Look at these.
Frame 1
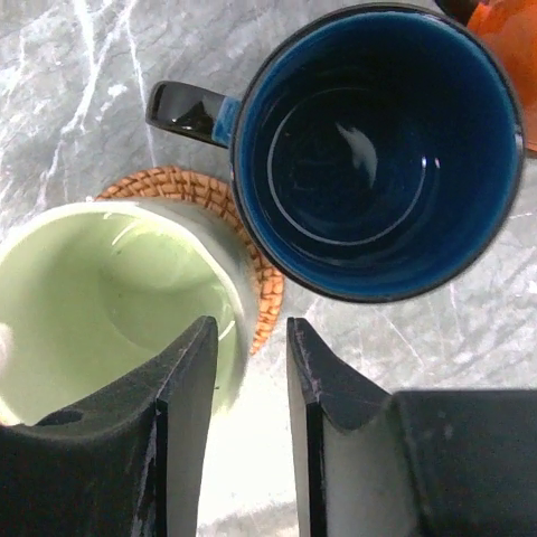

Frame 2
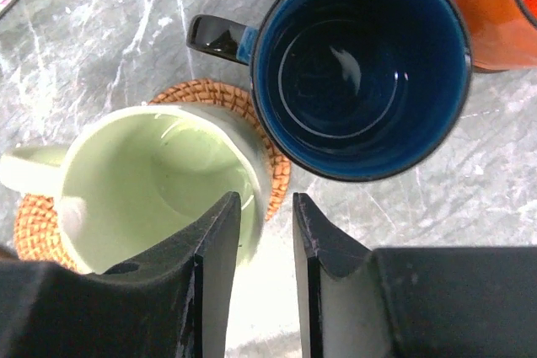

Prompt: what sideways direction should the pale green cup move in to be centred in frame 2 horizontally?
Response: right

